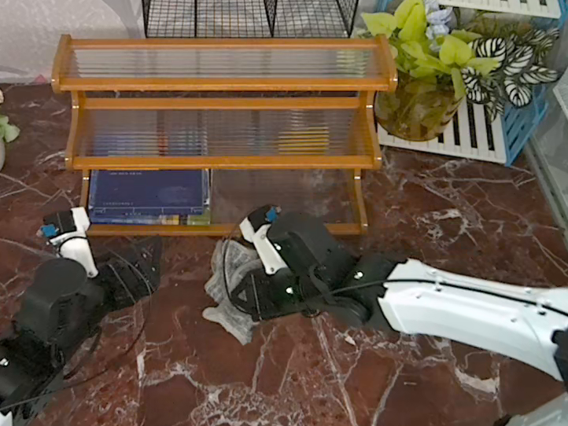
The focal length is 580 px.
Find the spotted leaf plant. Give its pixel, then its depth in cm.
(522, 67), 90.0 cm
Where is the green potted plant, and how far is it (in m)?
(430, 64), 0.925 m
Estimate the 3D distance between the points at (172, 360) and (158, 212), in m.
0.24
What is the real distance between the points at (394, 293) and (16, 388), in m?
0.39
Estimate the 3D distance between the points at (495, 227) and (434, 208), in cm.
10.4
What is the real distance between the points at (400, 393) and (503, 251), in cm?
31.7
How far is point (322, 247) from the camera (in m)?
0.67
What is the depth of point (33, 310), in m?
0.59
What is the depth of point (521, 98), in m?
0.88
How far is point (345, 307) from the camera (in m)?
0.63
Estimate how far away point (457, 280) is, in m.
0.56
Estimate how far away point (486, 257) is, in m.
0.98
